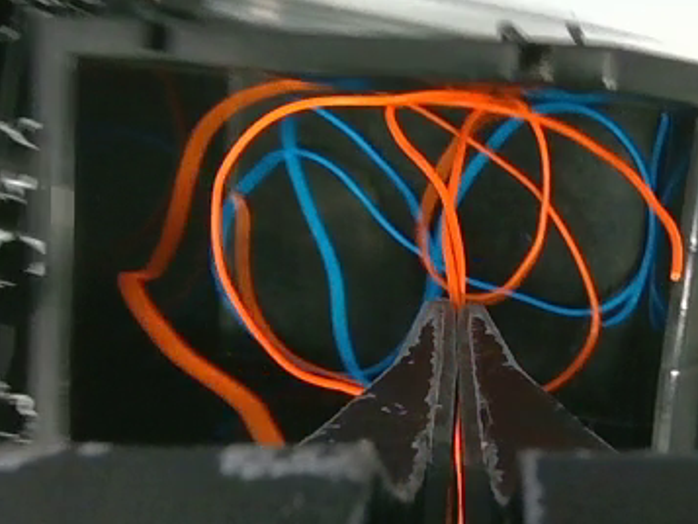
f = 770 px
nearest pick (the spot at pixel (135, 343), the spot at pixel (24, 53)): spot at pixel (135, 343)
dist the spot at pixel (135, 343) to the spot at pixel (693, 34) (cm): 20.6
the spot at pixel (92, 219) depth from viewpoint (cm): 22.1
